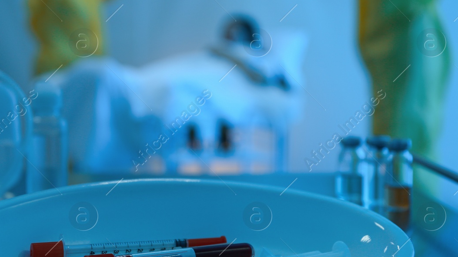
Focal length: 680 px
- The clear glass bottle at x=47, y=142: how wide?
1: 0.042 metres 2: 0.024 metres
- 2: 0.024 metres
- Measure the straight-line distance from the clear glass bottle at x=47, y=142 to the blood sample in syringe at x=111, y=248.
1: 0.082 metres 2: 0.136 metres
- 2: 0.136 metres
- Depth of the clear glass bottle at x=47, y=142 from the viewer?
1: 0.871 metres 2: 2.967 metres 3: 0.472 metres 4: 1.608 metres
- 3: 0.472 metres
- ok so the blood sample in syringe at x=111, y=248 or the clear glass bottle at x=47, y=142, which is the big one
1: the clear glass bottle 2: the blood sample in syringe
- 2: the blood sample in syringe
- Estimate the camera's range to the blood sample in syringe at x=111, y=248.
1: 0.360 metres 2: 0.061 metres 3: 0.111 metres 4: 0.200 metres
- 1: 0.360 metres
